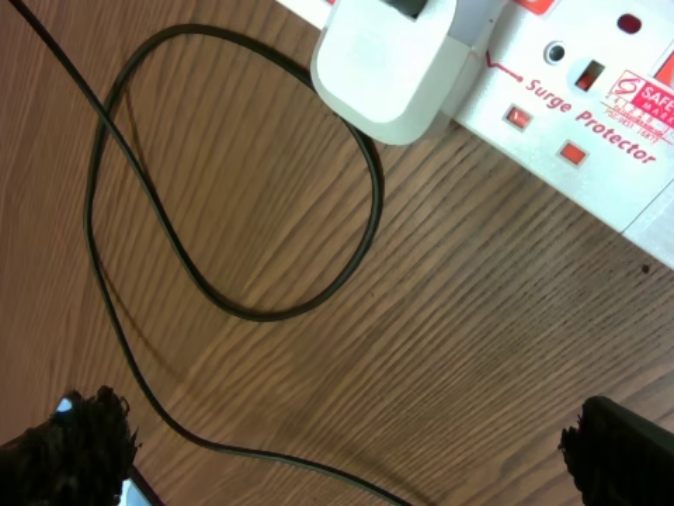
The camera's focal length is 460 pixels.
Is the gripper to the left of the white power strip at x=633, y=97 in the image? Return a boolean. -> true
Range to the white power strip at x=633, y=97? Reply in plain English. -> The distance from the camera to the white power strip at x=633, y=97 is 5.5 inches.
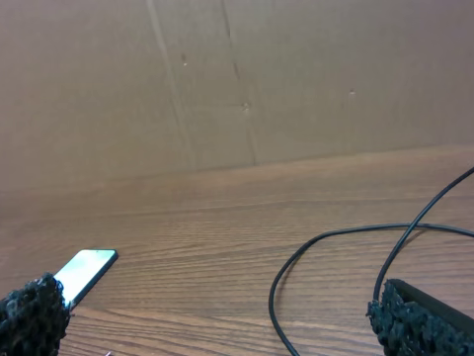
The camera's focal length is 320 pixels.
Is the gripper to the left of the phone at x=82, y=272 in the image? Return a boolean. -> false
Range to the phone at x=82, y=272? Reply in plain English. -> The distance from the camera to the phone at x=82, y=272 is 17.5 inches.
